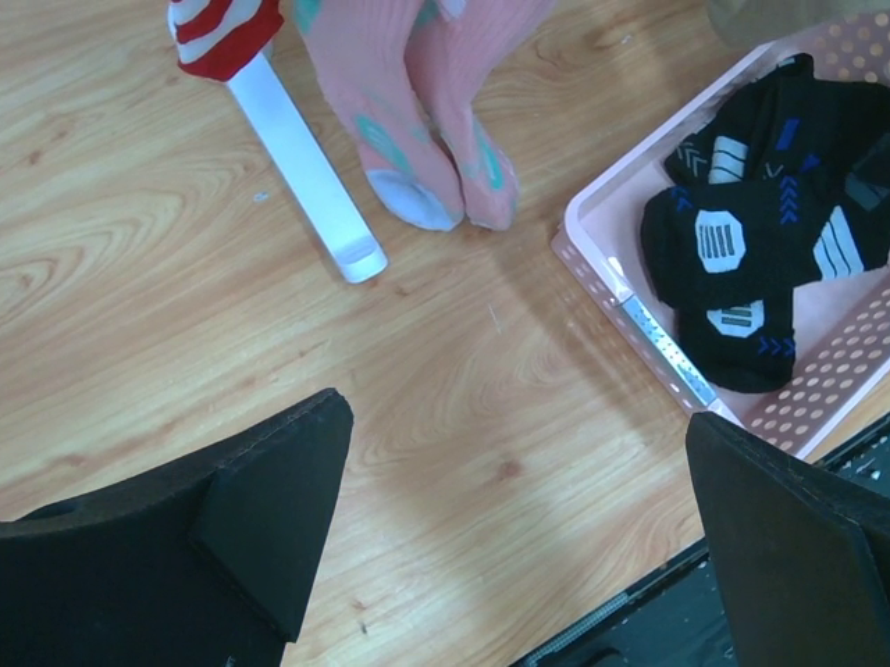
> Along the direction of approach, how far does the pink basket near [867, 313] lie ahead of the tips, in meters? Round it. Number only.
0.22
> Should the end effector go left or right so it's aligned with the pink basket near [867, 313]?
right
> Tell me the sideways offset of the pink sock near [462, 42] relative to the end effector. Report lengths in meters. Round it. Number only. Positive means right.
-0.02
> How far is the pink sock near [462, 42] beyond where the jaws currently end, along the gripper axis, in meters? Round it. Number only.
0.14
